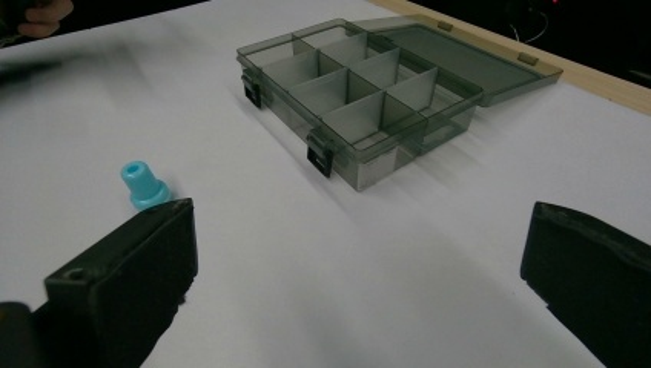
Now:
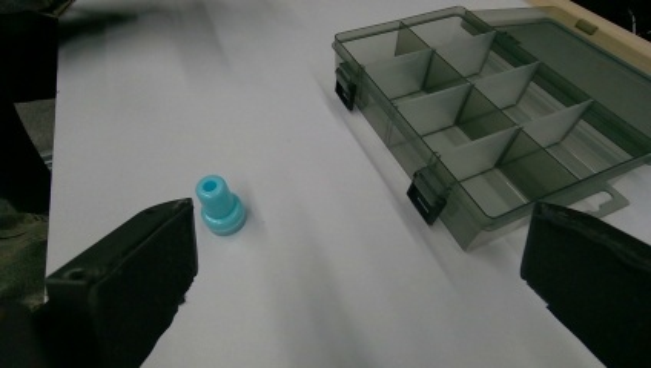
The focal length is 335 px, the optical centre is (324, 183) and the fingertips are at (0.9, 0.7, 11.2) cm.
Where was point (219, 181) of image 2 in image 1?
[141, 165]
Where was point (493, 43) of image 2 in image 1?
[369, 42]
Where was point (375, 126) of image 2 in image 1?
[280, 115]
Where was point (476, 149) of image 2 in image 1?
[354, 111]
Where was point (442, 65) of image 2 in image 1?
[327, 61]
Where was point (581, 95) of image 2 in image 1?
[430, 65]
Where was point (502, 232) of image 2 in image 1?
[384, 171]
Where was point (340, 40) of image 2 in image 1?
[243, 54]
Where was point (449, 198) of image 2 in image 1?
[333, 149]
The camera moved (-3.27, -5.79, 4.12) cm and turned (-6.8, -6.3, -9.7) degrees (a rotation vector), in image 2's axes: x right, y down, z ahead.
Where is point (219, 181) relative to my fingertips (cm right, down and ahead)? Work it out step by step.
Same point in image 1: (141, 165)
Lens distortion: small
With the camera's turn undone = (141, 165) rotated by (6.8, 6.3, 9.7) degrees = (192, 100)
Parallax in y = 100 − 181 = -81 px
Pixels from centre = 100 − 183 = -83 px
Depth = (focal length × move down − pixels from centre × move ahead) ÷ parallax = (335 × (-5.79) − (-83) × 4.12) ÷ (-81) = (-1939.65 − (-341.96)) ÷ (-81) = -1597.69 ÷ (-81) = 19.7 cm
Right of the camera = (x − centre x) × depth ÷ focal length = (219 − 324) × 19.7 ÷ 335 = -6.2 cm
Down from the camera = (y − centre y) × depth ÷ focal length = (181 − 183) × 19.7 ÷ 335 = -0.1 cm
Offset = (right, down, depth) − fingertips = (-6.2, -0.1, 19.7) − (0.9, 0.7, 11.2) = (-7.1, -0.8, 8.5) cm
If I closed now, would that point be between the fingertips? no
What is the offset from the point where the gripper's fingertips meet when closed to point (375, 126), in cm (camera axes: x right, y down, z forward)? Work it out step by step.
Same point in image 1: (280, 115)
Lens distortion: small
With the camera's turn undone = (280, 115) rotated by (6.8, 6.3, 9.7) degrees = (332, 70)
Parallax in y = 70 − 126 = -56 px
Pixels from centre = 70 − 183 = -113 px
Depth = (focal length × move down − pixels from centre × move ahead) ÷ parallax = (335 × (-5.79) − (-113) × 4.12) ÷ (-56) = (-1939.65 − (-465.56)) ÷ (-56) = -1474.09 ÷ (-56) = 26.3 cm
Right of the camera = (x − centre x) × depth ÷ focal length = (375 − 324) × 26.3 ÷ 335 = 4.0 cm
Down from the camera = (y − centre y) × depth ÷ focal length = (126 − 183) × 26.3 ÷ 335 = -4.5 cm
Offset = (right, down, depth) − fingertips = (4.0, -4.5, 26.3) − (0.9, 0.7, 11.2) = (3.1, -5.2, 15.1) cm
If I closed now, would that point be between the fingertips? no
